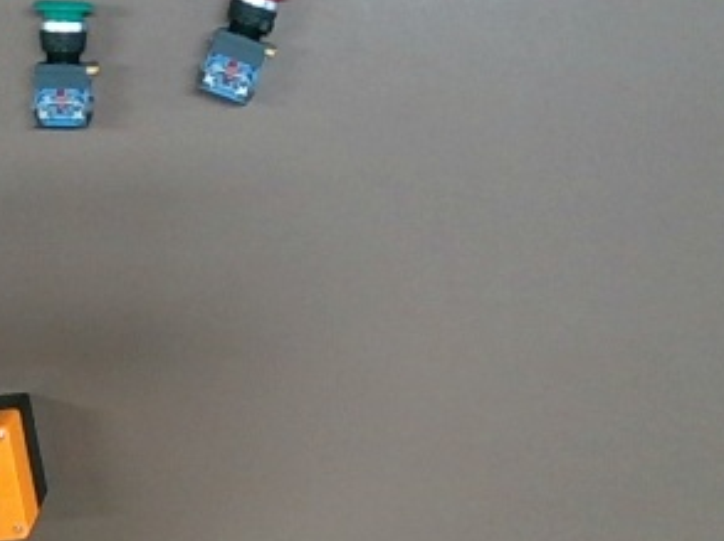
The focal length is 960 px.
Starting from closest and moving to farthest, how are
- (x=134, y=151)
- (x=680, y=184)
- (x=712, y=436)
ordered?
(x=134, y=151), (x=680, y=184), (x=712, y=436)

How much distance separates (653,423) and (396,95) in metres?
0.285

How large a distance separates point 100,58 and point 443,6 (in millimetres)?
219

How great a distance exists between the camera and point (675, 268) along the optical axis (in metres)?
0.664

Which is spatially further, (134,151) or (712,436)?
(712,436)

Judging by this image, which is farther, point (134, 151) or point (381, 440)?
point (381, 440)

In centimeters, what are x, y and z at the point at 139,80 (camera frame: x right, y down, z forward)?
(-14.2, -12.2, 59.6)

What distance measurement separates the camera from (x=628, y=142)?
0.641 metres

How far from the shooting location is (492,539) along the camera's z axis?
69.7cm

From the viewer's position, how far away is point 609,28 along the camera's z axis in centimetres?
62.3

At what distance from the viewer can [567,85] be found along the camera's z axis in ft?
2.062

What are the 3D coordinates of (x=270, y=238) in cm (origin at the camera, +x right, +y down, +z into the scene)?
(-6.1, -2.1, 62.9)

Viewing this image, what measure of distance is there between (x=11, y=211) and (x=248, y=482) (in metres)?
0.248

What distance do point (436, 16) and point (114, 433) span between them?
35.0 centimetres

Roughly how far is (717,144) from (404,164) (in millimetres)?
199

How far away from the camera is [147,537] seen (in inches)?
26.34

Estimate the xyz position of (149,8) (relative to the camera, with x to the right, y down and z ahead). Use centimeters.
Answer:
(-13.4, -16.6, 58.7)

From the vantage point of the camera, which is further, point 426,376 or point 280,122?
point 426,376

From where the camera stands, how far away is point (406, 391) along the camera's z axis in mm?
664

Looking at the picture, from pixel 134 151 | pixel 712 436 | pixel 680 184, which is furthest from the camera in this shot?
pixel 712 436

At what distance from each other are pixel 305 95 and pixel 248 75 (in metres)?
0.046

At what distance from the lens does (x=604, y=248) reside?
65.6 cm

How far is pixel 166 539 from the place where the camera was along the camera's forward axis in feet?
2.202
